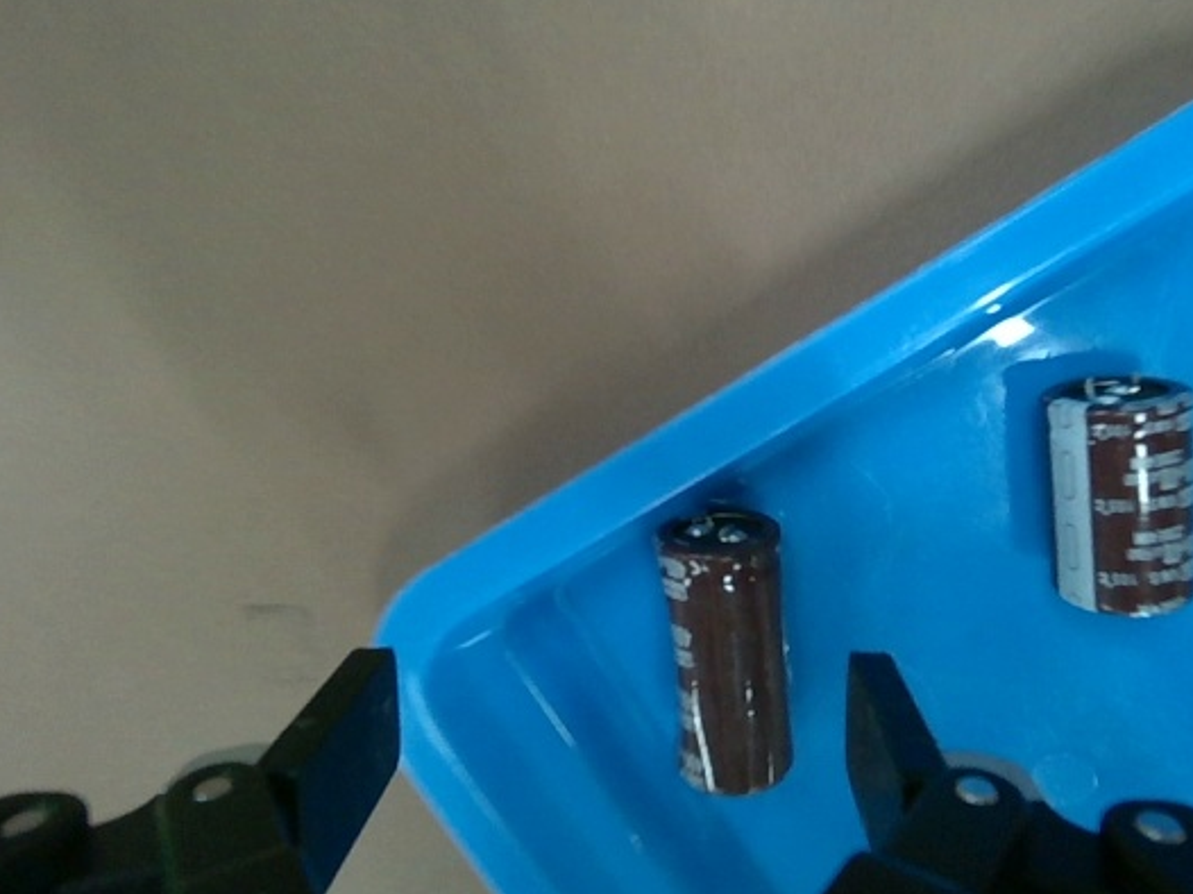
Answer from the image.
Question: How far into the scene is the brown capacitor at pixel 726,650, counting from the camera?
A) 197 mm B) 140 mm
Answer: A)

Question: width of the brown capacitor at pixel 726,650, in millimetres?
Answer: 25 mm

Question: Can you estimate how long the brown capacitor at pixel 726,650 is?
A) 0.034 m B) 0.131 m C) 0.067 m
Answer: C)

